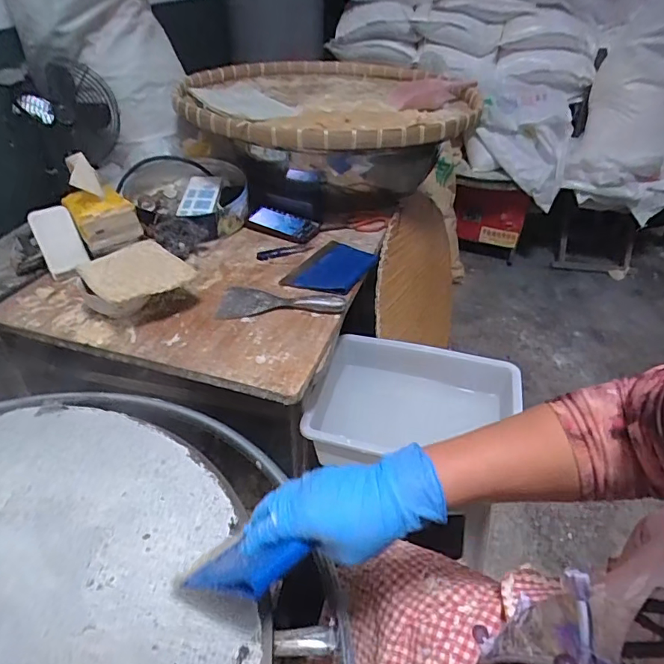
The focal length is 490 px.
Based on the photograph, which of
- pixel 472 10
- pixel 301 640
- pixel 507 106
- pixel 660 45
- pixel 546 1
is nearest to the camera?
pixel 301 640

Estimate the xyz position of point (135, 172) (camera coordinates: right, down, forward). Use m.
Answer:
(-0.474, -0.385, 1.178)

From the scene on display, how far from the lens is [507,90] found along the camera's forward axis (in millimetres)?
1804

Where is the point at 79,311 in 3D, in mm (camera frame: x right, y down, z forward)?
(-429, -35, 830)

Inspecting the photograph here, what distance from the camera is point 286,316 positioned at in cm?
83.3

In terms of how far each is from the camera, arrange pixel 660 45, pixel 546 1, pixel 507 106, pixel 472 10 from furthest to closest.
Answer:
pixel 472 10 → pixel 507 106 → pixel 546 1 → pixel 660 45

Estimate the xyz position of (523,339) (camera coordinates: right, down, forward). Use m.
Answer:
(0.659, 0.025, 1.683)

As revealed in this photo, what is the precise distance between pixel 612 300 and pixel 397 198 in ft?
3.644

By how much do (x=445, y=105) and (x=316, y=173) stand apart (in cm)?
40.3

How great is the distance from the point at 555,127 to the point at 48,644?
1.880 meters

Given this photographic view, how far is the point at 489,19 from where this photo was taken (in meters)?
1.729

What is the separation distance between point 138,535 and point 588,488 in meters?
0.422

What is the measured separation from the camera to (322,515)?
371mm

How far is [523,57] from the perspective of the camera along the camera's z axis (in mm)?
1743

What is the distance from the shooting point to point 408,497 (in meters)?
0.359

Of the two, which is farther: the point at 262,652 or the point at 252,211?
the point at 252,211

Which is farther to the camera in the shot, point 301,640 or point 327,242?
point 327,242

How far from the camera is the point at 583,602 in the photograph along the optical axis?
0.695 feet

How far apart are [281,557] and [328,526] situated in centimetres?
4.6

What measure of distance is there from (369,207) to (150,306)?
0.561m

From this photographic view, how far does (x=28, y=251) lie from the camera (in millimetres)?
976

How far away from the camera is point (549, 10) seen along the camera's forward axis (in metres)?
1.578

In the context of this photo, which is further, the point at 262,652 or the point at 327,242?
the point at 327,242
